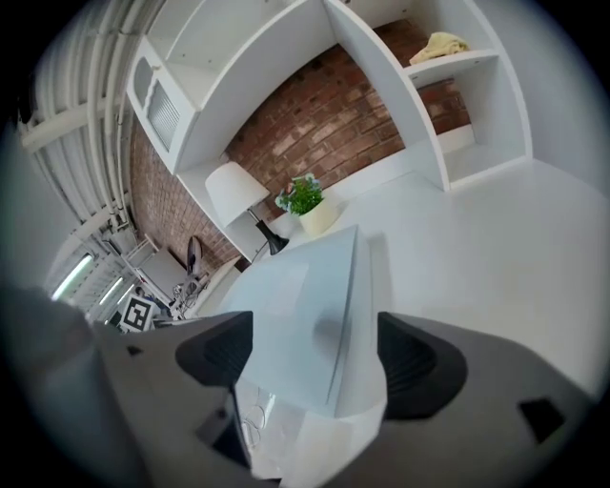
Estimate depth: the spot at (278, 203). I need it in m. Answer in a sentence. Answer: In this image, the depth of the spot at (278, 203) is roughly 0.451 metres.
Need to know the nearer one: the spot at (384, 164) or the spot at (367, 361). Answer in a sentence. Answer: Of the spot at (384, 164) and the spot at (367, 361), the camera is closer to the spot at (367, 361).
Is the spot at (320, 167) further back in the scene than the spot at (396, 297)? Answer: Yes
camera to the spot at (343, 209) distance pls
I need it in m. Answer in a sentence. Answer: Along the camera's viewing axis, the spot at (343, 209) is 0.494 metres out.
